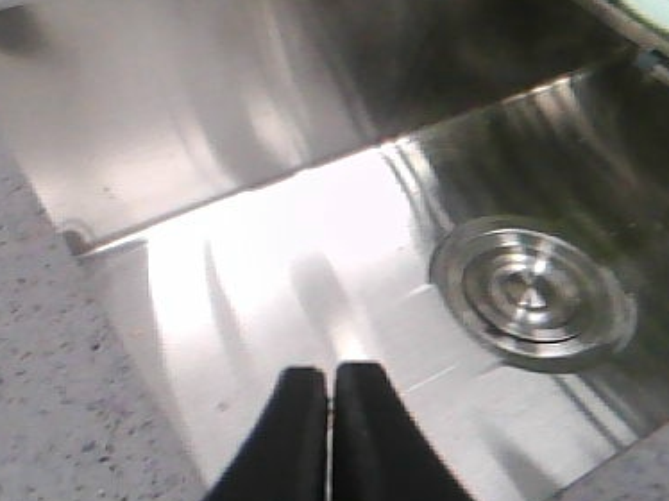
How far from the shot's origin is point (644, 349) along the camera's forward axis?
0.572 m

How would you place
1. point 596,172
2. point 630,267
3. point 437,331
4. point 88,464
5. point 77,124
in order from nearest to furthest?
point 88,464 < point 77,124 < point 437,331 < point 630,267 < point 596,172

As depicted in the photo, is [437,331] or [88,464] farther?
[437,331]

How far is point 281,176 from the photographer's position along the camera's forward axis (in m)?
0.644

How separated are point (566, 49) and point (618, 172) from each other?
0.111m

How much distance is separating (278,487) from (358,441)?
13mm

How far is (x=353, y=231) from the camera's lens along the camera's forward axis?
0.619 m

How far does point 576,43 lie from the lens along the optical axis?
702 millimetres

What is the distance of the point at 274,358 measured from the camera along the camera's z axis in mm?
538

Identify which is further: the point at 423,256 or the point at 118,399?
the point at 423,256

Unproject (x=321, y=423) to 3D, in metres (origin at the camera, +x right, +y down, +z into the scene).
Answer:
(-0.002, 0.019, 0.099)

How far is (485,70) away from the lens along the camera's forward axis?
2.285 ft

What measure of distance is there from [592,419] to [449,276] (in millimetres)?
130

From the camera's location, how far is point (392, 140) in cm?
68.6

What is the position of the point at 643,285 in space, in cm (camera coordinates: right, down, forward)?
(21.0, 2.4, 60.9)

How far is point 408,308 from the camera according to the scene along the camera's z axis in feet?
1.899

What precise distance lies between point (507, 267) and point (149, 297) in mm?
242

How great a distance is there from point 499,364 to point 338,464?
47.1cm

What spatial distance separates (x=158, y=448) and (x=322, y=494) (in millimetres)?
189

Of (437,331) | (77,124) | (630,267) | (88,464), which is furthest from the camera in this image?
(630,267)

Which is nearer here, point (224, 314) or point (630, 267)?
point (224, 314)

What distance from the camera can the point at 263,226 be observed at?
2.011 ft

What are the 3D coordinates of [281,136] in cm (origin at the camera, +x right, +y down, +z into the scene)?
(-3.8, -8.1, 62.2)
